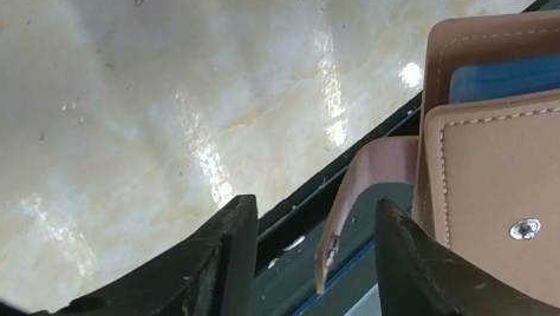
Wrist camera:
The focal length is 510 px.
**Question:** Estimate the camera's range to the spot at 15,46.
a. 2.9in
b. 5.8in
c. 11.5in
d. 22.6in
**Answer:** b.

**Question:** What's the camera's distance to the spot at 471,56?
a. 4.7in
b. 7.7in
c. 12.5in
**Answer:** a.

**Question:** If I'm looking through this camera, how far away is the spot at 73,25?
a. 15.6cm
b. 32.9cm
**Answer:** a.

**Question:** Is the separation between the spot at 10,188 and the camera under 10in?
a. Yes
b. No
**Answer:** a.

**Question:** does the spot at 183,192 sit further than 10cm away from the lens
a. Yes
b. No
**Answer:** a.

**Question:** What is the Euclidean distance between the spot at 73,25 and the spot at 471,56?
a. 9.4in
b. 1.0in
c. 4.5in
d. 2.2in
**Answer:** c.

